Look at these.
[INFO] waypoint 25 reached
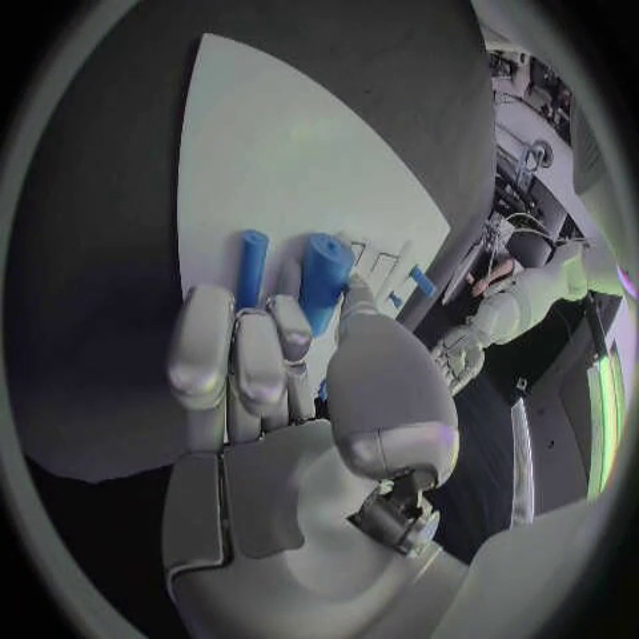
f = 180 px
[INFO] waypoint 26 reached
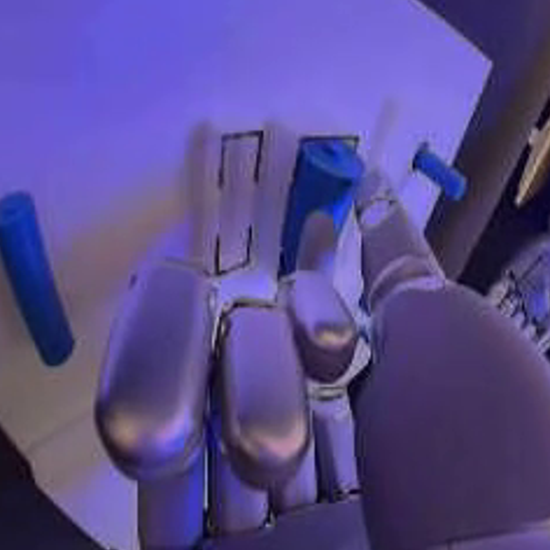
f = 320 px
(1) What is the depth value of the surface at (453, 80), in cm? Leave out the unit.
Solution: 20.8
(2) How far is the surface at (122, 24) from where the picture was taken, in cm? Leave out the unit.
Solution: 8.4
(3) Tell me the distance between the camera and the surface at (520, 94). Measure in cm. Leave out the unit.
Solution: 32.8
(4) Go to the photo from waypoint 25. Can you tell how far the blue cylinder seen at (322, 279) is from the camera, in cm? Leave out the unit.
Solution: 11.1
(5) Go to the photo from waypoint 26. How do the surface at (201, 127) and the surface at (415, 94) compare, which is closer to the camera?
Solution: surface at (201, 127)
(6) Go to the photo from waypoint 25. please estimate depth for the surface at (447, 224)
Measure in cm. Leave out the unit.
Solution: 25.0
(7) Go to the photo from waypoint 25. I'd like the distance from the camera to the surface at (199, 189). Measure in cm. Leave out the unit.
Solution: 6.5
